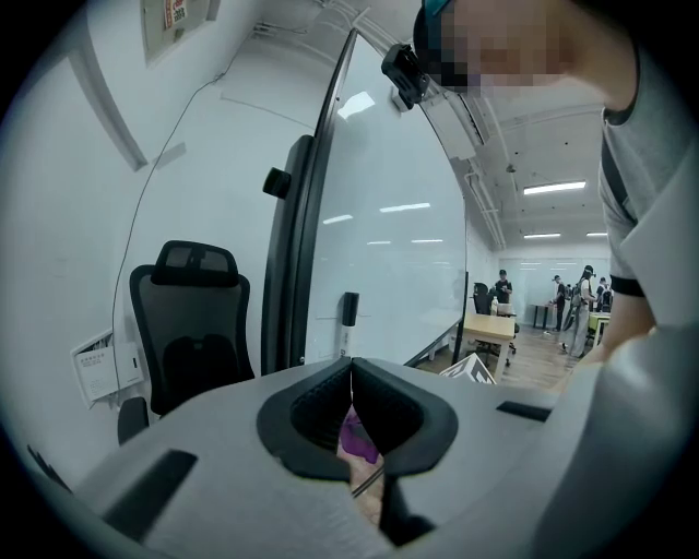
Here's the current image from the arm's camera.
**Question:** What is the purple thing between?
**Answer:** The black gripper jaws

**Question:** I need the actual distance from the spot at (429,131) to the black office chair at (198,329), not the on-screen one.
**Answer:** They're about 121.7 centimeters apart.

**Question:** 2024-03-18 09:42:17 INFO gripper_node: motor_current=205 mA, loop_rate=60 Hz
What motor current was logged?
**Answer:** The logged motor current was 205 mA.

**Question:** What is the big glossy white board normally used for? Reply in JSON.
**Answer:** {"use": "writing and drawing with dry-erase markers"}

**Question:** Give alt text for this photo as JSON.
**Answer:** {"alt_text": "Fisheye view from a gripper in a white room, with a whiteboard, a black office chair, a person leaning in close and people in the background"}

